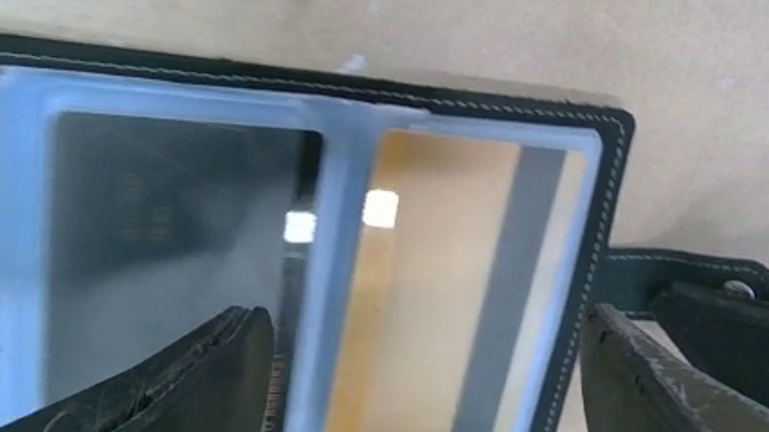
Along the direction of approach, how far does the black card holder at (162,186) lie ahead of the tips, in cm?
about 2.9 cm

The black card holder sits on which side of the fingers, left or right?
left

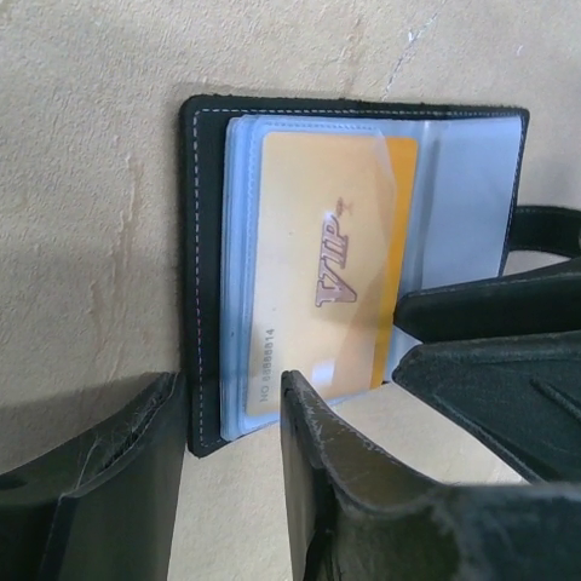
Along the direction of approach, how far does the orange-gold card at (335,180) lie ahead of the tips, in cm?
about 4.4 cm

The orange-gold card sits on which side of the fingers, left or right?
right

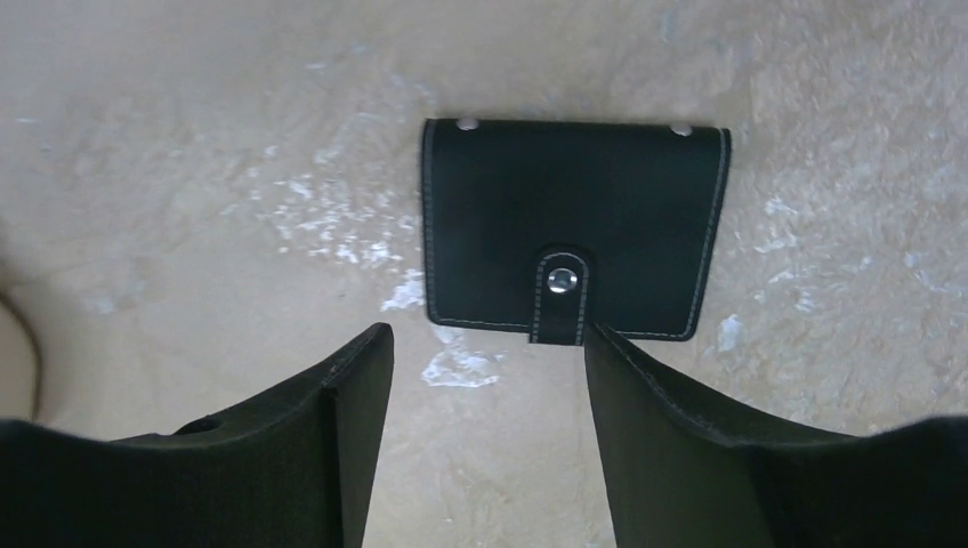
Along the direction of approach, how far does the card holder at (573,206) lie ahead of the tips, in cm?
about 4.8 cm

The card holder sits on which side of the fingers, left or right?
right

